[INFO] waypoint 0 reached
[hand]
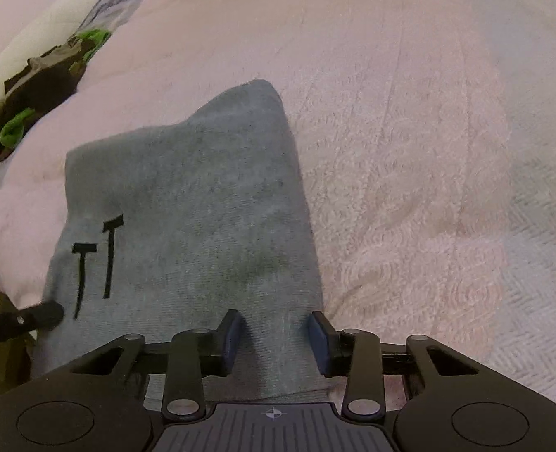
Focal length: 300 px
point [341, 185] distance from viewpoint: 198 mm
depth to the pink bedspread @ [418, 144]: 195 mm
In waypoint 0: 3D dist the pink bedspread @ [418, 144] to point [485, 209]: 66 mm
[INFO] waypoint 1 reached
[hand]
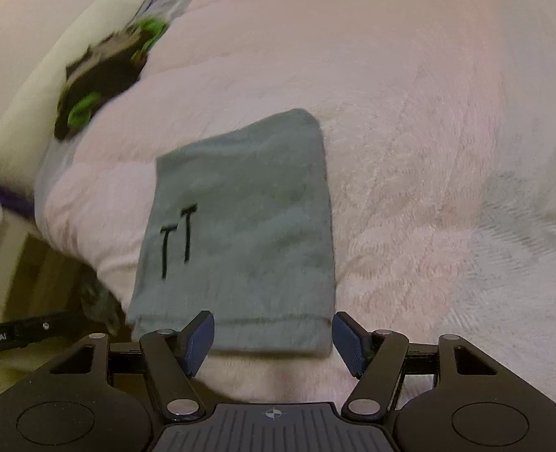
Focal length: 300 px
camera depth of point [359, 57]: 339 mm
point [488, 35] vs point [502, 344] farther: point [488, 35]
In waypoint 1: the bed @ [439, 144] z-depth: 250 mm
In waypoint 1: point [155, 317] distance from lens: 289 mm
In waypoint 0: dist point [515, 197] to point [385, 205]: 94 mm
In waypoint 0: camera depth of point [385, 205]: 182 mm
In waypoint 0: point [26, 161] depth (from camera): 446 mm
